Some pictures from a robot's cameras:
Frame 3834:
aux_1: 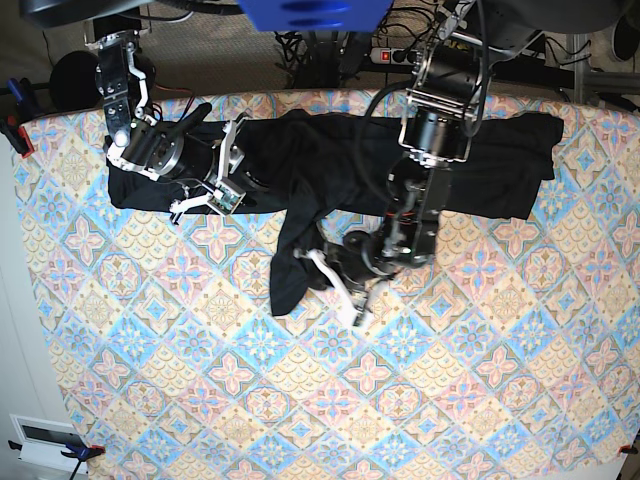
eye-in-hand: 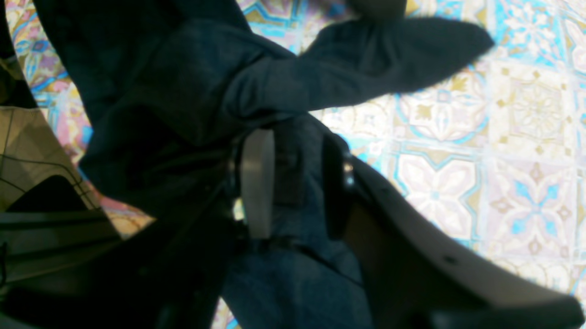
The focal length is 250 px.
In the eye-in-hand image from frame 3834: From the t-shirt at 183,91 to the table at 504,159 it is 269 millimetres.
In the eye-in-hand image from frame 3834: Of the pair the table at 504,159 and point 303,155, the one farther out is the table at 504,159.
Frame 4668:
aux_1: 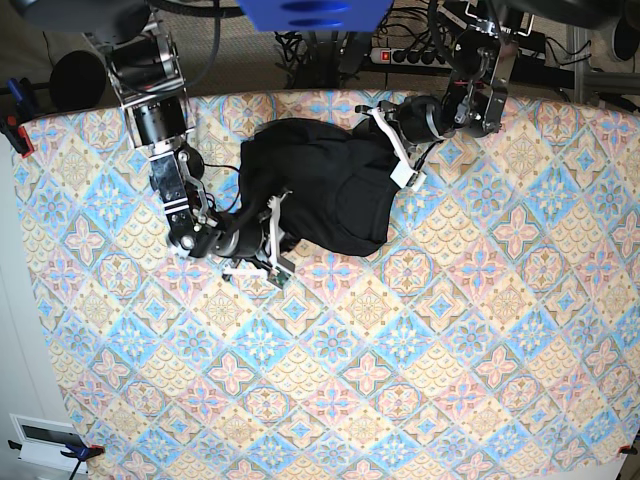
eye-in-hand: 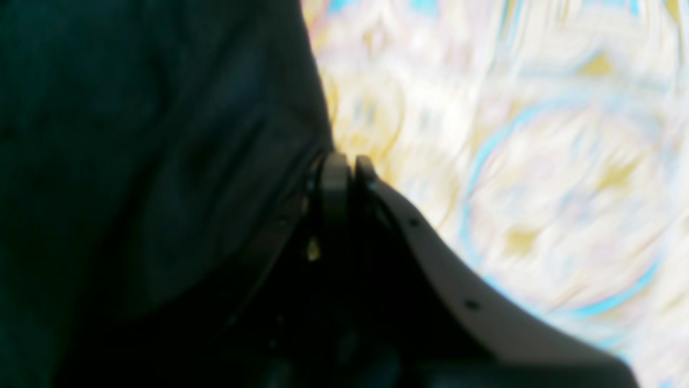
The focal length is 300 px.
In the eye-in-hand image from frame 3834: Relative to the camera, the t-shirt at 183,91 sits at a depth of 181 millimetres.
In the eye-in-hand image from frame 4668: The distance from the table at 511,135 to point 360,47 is 72 millimetres.
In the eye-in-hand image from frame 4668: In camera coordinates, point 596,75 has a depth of 116 millimetres.
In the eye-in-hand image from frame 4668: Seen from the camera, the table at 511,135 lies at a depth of 120 millimetres.
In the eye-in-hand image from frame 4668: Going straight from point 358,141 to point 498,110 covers 58 millimetres.
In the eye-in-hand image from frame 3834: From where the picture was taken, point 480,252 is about 203 millimetres away.
